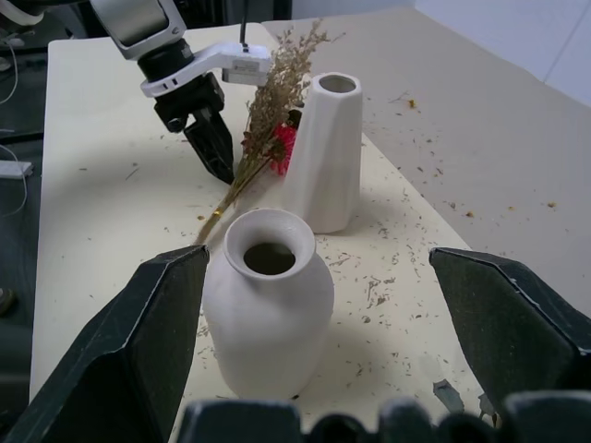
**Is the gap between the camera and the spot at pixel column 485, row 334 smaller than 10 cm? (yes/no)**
yes

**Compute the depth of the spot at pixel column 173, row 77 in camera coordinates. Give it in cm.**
Approximately 31.3 cm.

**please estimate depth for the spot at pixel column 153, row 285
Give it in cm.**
Estimated at 6.9 cm.

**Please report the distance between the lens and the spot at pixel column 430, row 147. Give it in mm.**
It's about 496 mm away.

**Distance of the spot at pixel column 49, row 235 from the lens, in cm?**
Somewhere near 34.5 cm.

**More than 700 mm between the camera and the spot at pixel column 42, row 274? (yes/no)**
no

